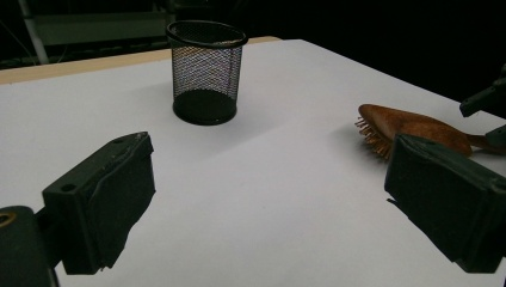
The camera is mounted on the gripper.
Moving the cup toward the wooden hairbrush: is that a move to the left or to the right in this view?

right

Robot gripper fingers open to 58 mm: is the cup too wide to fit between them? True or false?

true

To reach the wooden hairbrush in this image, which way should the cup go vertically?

down

